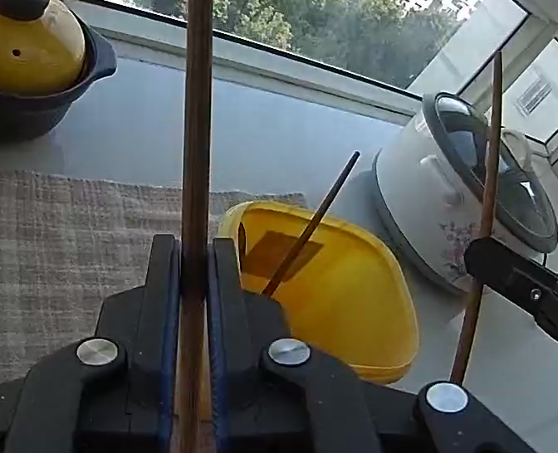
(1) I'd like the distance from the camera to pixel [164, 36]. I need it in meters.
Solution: 0.603 metres
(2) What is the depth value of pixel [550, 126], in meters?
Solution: 1.464 metres
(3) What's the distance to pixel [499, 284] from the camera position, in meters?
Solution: 0.206 metres
